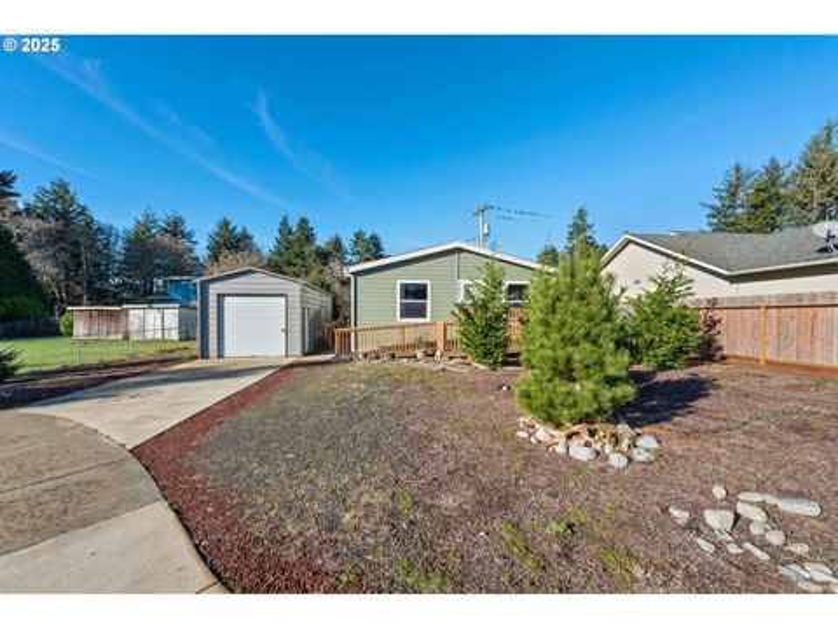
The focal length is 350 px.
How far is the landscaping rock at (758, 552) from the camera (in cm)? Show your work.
Endpoints: (742, 543), (770, 560)
Actual size: about 19.8 cm
Apparent size = sqrt((770 - 742)^2 + (560 - 543)^2) = 33 px
Distance from the camera = focal length * actual size / apparent size = 350 * 19.8 / 33 = 210.0 cm
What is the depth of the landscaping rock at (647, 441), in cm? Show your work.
Endpoints: (636, 439), (660, 446)
Actual size: about 25.7 cm
Apparent size = sqrt((660 - 636)^2 + (446 - 439)^2) = 25 px
Distance from the camera = focal length * actual size / apparent size = 350 * 25.7 / 25 = 359.8 cm
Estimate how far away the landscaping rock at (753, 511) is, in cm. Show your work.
Endpoints: (735, 507), (768, 518)
Actual size: about 24.4 cm
Apparent size = sqrt((768 - 735)^2 + (518 - 507)^2) = 35 px
Distance from the camera = focal length * actual size / apparent size = 350 * 24.4 / 35 = 244.0 cm
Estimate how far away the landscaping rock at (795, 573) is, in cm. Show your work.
Endpoints: (778, 566), (807, 578)
Actual size: about 17.6 cm
Apparent size = sqrt((807 - 778)^2 + (578 - 566)^2) = 31 px
Distance from the camera = focal length * actual size / apparent size = 350 * 17.6 / 31 = 198.7 cm
